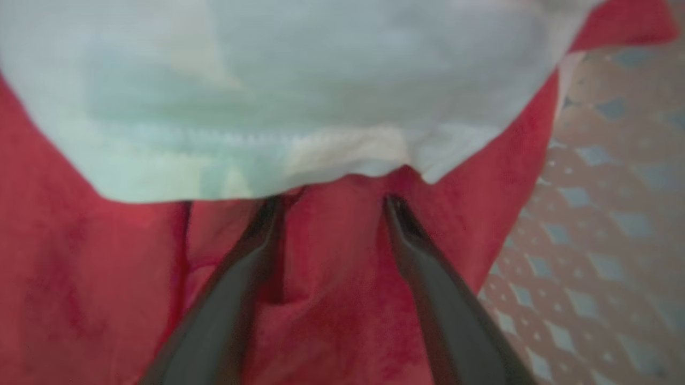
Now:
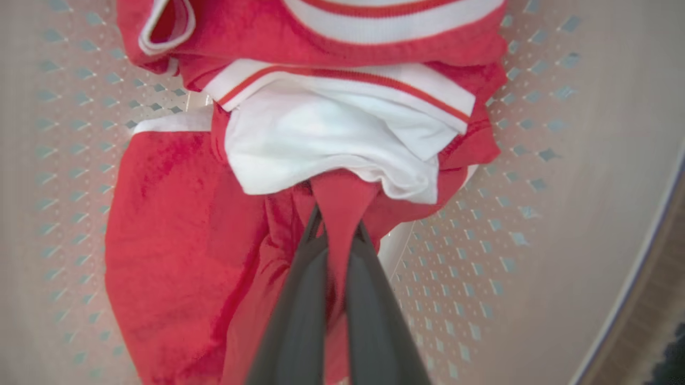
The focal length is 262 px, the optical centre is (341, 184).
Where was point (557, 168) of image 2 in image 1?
moved
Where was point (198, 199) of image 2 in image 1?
[0, 190]
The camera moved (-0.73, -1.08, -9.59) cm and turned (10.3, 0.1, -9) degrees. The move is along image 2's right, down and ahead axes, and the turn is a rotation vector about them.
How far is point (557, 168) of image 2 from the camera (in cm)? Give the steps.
In image 1: it moved, so can't triangulate
Depth by eye ≈ 10.0 cm
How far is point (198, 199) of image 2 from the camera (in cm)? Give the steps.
In image 1: (0, 190)
Lens distortion: too large to triangulate
Depth by eye ≈ 16.3 cm
